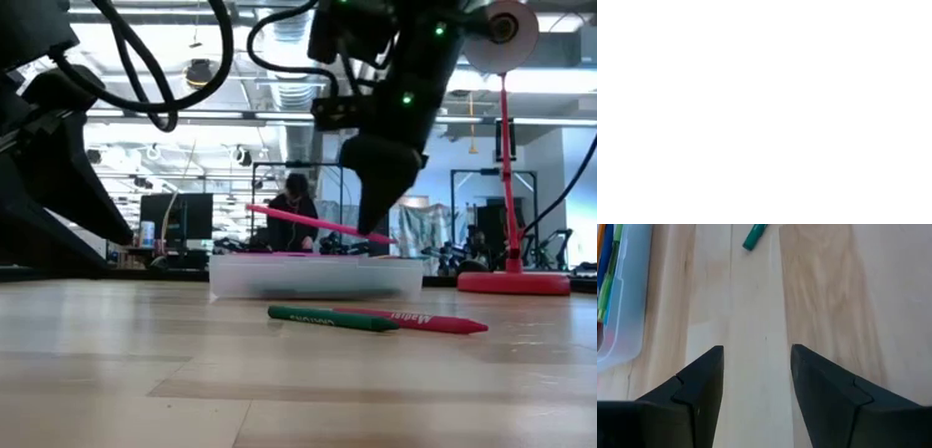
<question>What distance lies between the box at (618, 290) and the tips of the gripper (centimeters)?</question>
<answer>Something like 17.5 cm.</answer>
